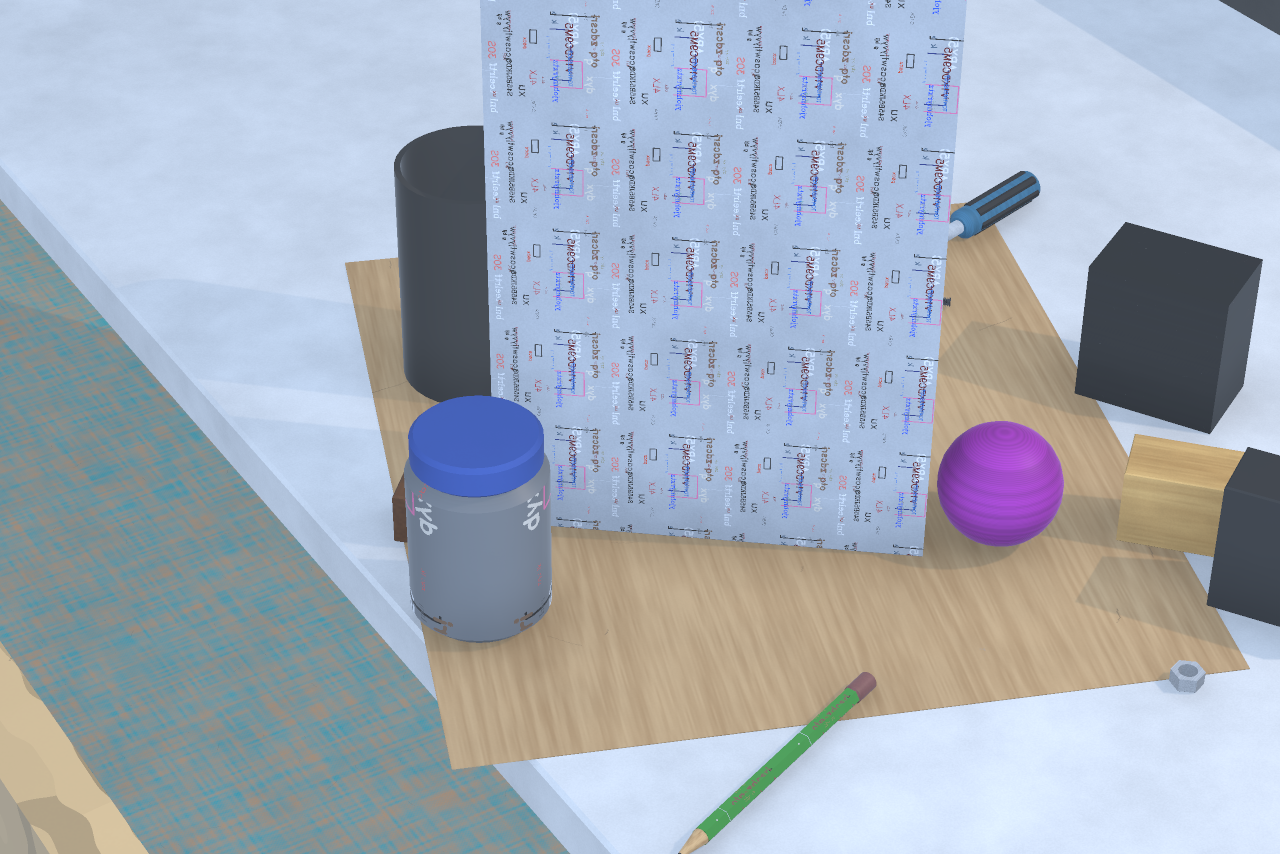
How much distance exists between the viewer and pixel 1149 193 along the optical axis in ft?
5.11

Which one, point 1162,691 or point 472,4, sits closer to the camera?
point 1162,691

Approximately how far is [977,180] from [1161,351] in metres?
0.24

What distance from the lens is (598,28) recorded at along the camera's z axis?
3.798 ft

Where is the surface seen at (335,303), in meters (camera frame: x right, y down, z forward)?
(-0.156, -0.063, 1.461)

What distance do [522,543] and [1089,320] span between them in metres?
0.33

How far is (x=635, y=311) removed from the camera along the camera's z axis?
48.56 inches

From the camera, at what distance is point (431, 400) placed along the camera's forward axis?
1390 mm

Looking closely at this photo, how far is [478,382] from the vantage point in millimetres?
1376

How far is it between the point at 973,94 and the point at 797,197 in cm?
48.4

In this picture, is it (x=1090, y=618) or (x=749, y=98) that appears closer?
(x=749, y=98)

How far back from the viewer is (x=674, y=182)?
1194 millimetres

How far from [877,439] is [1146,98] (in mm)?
474

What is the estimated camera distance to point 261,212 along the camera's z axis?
1535 millimetres

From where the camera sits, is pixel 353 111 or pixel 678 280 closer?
pixel 678 280

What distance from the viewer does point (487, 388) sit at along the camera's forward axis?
1.38m

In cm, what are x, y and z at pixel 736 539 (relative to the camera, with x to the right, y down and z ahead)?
(4.4, 5.1, 129.7)
